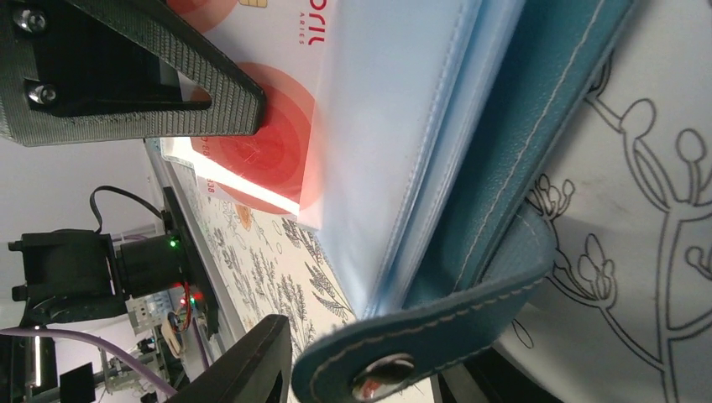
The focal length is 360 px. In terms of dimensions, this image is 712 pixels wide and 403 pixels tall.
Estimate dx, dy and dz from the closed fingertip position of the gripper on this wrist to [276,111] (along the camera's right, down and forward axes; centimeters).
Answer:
(-2.8, -6.4, 1.9)

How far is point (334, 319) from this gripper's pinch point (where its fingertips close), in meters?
0.061

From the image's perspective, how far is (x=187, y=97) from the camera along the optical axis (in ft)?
0.386

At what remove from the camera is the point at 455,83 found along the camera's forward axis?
0.065m

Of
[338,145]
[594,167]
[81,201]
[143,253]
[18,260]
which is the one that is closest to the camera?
[594,167]

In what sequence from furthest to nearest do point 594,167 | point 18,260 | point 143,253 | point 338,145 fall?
point 143,253 > point 18,260 > point 338,145 > point 594,167

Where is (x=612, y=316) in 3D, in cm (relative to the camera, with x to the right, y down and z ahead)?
(4.5, 2.0, 6.3)

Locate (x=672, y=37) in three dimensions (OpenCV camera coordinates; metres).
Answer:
(0.044, -0.023, 0.049)

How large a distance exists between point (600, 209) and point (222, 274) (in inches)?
12.51

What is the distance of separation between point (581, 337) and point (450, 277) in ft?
0.089

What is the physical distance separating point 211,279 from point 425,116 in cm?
34.6

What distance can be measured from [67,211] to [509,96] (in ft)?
2.558

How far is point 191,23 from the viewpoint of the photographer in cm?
10.7

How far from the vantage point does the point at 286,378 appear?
9.0 centimetres

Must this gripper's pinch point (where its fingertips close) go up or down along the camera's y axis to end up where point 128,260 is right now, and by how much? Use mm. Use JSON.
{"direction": "down", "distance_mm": 24}

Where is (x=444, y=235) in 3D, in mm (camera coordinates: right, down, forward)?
(20, 7, 81)

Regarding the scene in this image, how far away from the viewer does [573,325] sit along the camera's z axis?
69mm

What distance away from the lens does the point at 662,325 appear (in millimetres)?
57

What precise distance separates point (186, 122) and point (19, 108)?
0.047 metres

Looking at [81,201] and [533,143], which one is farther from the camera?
[81,201]

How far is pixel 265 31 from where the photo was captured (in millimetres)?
104

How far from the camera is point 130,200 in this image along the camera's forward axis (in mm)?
686

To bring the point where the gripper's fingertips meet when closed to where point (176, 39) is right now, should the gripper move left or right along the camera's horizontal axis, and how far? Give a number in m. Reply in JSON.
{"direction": "left", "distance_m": 0.053}

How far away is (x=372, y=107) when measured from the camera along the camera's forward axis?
0.084 meters

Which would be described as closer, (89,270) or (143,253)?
(89,270)

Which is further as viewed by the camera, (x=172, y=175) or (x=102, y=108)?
(x=172, y=175)

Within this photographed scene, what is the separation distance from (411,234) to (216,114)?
0.241 feet
